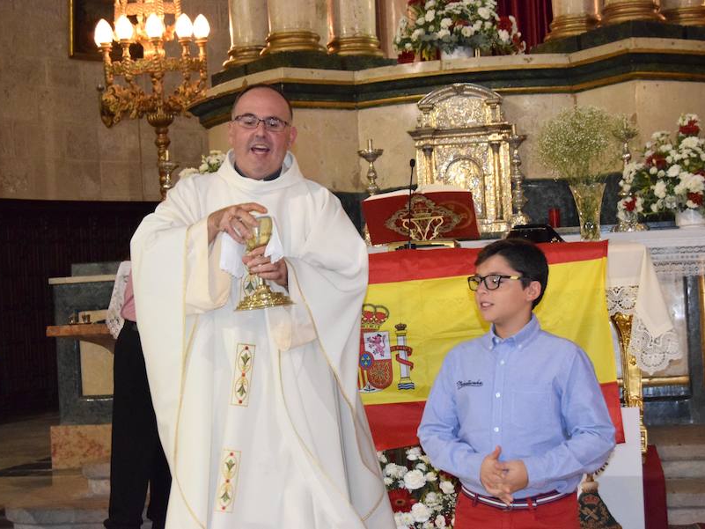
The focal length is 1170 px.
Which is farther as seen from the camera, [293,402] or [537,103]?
[537,103]

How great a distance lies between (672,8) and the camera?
30.0ft

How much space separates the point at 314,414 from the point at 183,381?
0.48m

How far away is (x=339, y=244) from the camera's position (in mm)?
4313

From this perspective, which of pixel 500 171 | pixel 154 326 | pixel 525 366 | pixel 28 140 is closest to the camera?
pixel 525 366

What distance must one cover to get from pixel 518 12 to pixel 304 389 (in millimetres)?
8354

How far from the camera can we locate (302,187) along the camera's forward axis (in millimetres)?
4419

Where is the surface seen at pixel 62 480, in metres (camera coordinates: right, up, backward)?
(-1.96, -1.46, -7.90)

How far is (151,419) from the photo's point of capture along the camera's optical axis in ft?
18.5

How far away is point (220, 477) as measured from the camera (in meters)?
4.14

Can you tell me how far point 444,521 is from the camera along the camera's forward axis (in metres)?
5.51

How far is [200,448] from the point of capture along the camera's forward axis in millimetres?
4111

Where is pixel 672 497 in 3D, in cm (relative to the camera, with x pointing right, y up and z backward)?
(166, -121, -606)

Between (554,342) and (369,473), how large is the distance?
1.12 metres

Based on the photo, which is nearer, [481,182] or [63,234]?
[481,182]

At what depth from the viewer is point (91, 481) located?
281 inches

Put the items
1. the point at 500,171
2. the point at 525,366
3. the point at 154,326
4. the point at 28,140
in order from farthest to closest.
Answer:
the point at 28,140
the point at 500,171
the point at 154,326
the point at 525,366

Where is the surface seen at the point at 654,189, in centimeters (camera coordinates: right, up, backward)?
(185, 46, -718)

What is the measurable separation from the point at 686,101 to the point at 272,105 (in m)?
5.08

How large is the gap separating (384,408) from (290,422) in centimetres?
187

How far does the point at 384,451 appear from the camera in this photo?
6019 millimetres

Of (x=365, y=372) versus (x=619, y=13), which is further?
(x=619, y=13)

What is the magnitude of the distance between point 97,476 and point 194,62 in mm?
4435
